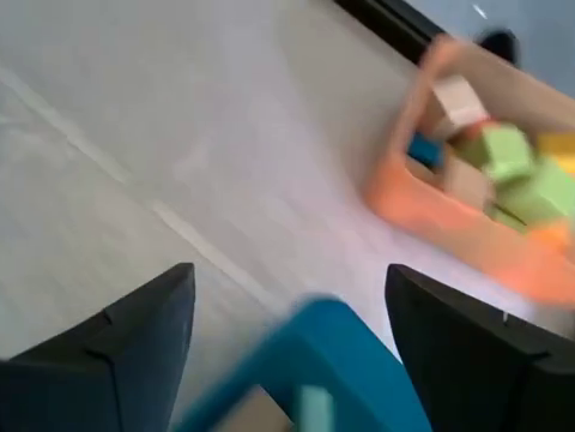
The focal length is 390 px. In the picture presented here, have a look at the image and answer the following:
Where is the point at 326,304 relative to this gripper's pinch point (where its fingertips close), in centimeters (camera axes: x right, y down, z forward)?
(1.9, 3.0, 10.5)

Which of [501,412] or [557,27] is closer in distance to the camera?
[501,412]

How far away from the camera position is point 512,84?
0.289 metres

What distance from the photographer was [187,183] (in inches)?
10.61

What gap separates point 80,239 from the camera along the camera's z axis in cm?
23.9

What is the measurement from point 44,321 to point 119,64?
0.190 meters

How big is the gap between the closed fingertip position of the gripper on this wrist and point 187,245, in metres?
0.161

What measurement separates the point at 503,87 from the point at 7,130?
1.144 feet

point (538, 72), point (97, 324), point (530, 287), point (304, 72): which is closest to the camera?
point (97, 324)

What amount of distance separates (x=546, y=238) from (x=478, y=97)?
0.109 meters

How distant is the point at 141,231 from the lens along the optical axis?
0.250m

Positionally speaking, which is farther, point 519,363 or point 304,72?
point 304,72

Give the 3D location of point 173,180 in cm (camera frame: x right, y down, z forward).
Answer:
(-8.0, -2.5, 26.7)

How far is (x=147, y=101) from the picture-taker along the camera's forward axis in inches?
11.10

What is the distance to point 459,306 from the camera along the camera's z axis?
3.20 inches

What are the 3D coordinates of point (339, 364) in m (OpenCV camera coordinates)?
(0.027, 0.079, 0.211)

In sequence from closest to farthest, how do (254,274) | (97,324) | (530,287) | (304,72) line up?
(97,324)
(254,274)
(530,287)
(304,72)

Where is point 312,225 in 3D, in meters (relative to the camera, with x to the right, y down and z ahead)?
(0.017, 0.006, 0.283)

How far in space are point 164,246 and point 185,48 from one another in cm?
16.3

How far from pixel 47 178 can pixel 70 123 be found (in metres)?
0.044

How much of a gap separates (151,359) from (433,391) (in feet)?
0.209

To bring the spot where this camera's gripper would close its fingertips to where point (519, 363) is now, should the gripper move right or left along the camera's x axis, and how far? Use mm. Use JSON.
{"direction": "right", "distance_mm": 35}

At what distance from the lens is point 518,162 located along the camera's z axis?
0.875ft

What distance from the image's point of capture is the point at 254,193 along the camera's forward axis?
0.280m

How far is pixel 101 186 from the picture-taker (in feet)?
0.829

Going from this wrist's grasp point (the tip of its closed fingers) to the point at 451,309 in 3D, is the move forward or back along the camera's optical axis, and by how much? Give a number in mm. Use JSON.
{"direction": "back", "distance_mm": 27}

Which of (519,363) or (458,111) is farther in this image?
(458,111)
